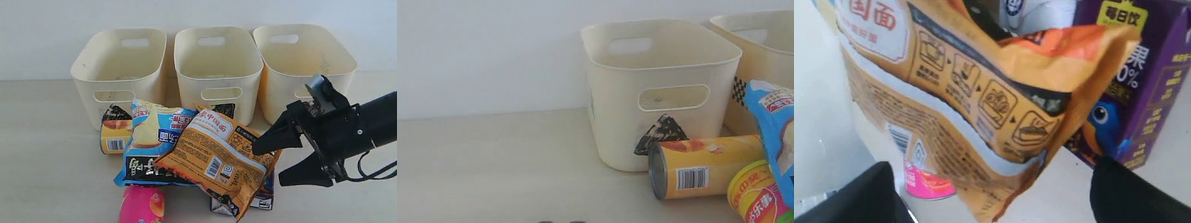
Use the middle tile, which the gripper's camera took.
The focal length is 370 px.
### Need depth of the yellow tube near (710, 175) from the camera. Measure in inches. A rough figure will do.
16 in.

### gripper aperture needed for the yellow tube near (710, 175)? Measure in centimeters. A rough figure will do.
6 cm.

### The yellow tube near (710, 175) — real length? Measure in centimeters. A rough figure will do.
11 cm.

